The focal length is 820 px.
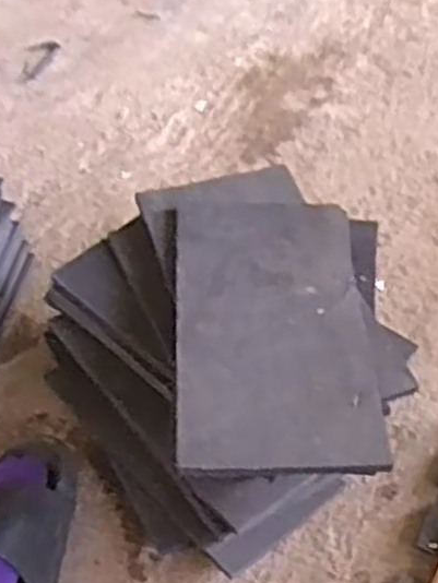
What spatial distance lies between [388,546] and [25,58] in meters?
0.869

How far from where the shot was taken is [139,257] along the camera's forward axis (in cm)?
79.9

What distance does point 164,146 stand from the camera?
1.108 metres

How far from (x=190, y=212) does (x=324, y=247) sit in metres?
0.129

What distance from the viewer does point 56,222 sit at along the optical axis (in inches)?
40.38

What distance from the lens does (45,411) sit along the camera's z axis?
34.06 inches

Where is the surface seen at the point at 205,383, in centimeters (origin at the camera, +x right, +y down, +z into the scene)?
(-1.0, 7.2, 64.0)

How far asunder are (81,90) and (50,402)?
19.98 inches

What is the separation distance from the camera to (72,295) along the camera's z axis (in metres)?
0.806

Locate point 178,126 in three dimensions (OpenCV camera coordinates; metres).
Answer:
(-0.054, -0.222, 1.132)

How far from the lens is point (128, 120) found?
1.132 metres

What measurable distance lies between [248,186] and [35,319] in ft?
0.973

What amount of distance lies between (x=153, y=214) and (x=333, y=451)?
0.305m

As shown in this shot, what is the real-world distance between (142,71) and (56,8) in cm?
20.1

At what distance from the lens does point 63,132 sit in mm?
1115

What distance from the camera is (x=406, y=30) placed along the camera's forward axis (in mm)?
1246

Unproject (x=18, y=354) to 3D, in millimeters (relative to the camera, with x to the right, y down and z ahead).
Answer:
(-222, 70, 911)

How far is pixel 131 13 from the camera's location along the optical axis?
4.277 ft
